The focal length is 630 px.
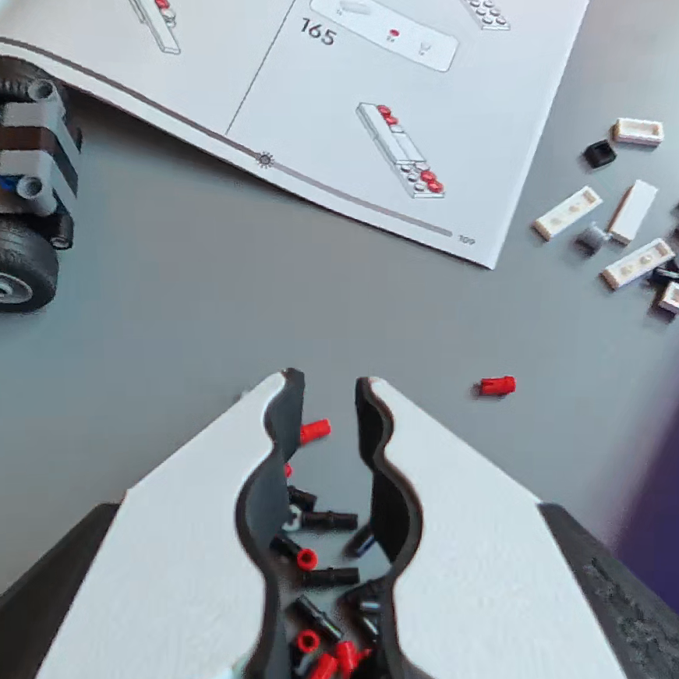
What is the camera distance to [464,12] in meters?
0.260

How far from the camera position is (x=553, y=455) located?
18.8cm

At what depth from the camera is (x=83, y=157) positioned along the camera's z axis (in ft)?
0.739

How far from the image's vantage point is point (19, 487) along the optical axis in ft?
0.573
